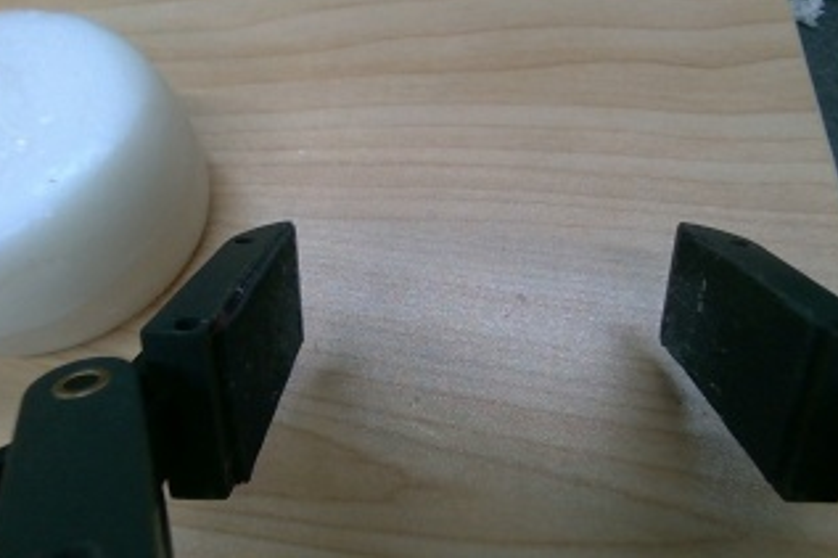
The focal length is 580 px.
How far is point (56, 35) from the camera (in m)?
0.108
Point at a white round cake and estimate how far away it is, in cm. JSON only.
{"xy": [40, 167], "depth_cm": 9.3}
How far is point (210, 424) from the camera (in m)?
0.065
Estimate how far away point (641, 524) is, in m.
0.095
